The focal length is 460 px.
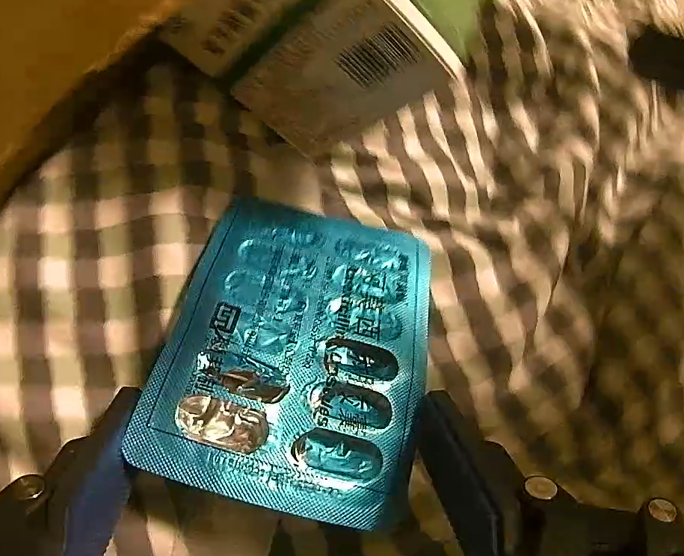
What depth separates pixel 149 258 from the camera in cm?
12.3

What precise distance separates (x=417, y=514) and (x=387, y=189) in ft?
0.389

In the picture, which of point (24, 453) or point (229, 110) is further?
point (229, 110)

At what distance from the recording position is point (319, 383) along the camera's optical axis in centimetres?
11.5

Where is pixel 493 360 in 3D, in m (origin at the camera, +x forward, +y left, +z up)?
(0.162, -0.056, -0.030)

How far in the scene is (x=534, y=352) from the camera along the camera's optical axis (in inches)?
6.61

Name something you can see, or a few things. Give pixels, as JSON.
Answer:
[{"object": "teal blister pack", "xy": [294, 350]}]

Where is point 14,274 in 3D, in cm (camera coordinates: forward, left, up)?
(10.8, 9.3, 0.0)

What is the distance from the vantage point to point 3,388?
0.096 meters

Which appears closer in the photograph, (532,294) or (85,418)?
(85,418)

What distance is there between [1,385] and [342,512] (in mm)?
94

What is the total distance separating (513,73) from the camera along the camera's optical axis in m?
0.210

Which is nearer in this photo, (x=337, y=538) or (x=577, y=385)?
(x=337, y=538)

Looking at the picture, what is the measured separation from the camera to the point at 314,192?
165mm

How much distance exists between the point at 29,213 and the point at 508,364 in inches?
6.73

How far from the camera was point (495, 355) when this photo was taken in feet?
0.532

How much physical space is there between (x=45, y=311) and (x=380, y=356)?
9.4 cm

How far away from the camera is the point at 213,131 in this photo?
0.150 metres
